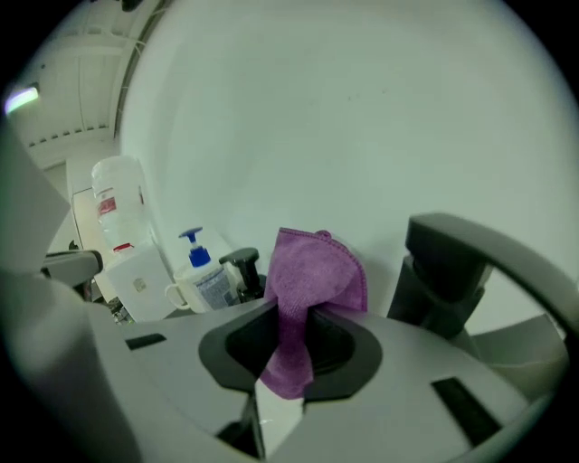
Input: More than 10 centimeters between the camera and point (189,197)?
Output: Yes
Input: How much is the distance from point (350,192) to point (189,197)? Roughly is fine.
Output: Approximately 29 centimeters.
Input: Farther one, point (207,137) or point (184,213)?
Output: Point (184,213) lies farther out.
Input: Can you tell how far point (339,108) is from the camera? Roughly is fine.
Output: Point (339,108) sits about 9 centimeters away.
Input: What's the depth to point (350,192)? Roughly is fine.
Output: That's 11 centimeters.
